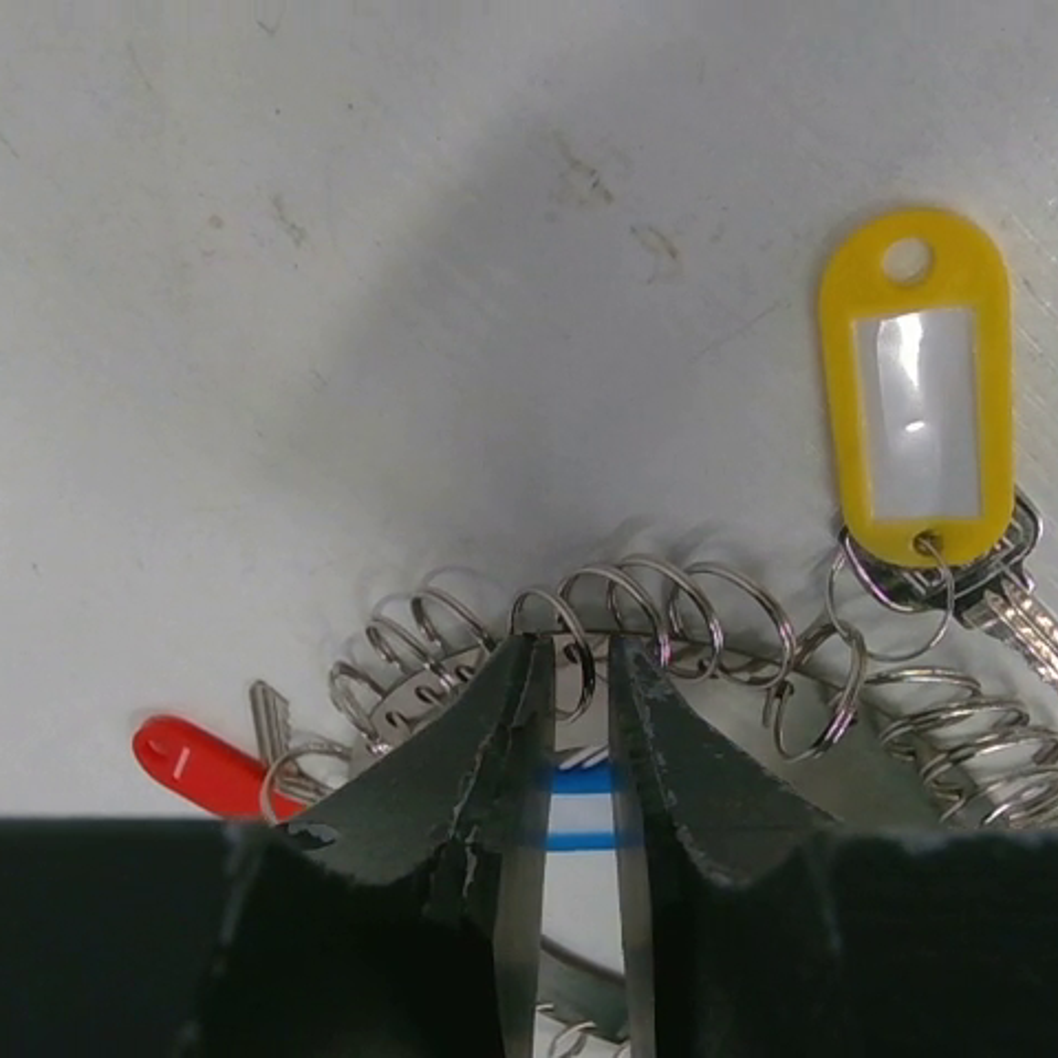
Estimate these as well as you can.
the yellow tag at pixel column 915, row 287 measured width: 2.2 cm
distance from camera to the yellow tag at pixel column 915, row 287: 11.4 cm
